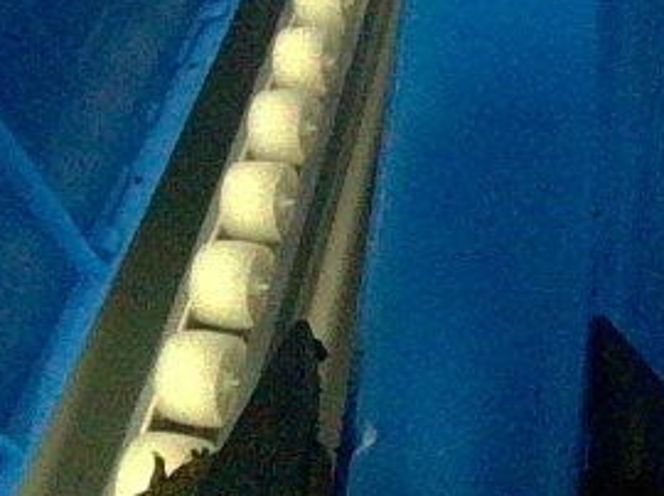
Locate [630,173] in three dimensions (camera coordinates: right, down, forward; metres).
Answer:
(0.079, -0.020, 0.260)

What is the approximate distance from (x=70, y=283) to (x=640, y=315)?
181 millimetres

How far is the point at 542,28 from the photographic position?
8.3 centimetres

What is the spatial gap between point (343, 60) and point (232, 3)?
5.4cm

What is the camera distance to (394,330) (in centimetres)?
7.9

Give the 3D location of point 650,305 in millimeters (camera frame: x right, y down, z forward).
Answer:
(79, 14, 249)

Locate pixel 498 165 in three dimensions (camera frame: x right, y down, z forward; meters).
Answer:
(0.014, -0.007, 0.081)

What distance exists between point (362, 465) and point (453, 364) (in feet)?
0.04

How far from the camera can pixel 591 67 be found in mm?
81

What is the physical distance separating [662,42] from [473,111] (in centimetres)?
20.1

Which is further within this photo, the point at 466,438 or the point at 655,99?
the point at 655,99

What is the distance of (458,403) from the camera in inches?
3.01

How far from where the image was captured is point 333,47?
39.7 centimetres

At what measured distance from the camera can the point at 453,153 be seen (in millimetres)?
82

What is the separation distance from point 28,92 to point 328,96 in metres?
0.13

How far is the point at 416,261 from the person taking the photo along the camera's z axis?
80 mm

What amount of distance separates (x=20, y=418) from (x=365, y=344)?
251mm

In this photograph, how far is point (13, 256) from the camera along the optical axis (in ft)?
0.97

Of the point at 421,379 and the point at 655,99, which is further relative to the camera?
the point at 655,99

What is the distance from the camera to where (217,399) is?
0.32 metres
